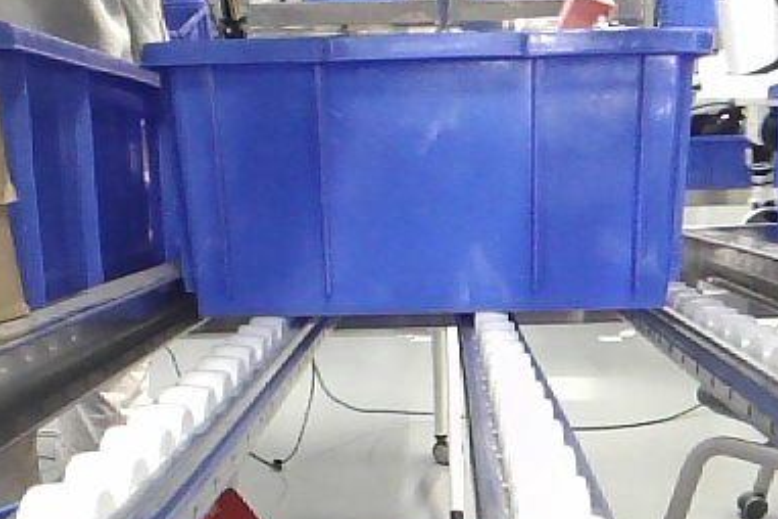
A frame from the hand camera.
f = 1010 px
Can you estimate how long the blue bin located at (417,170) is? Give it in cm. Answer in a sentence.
I'd guess 33.8 cm.
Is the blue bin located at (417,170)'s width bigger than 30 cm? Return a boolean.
False
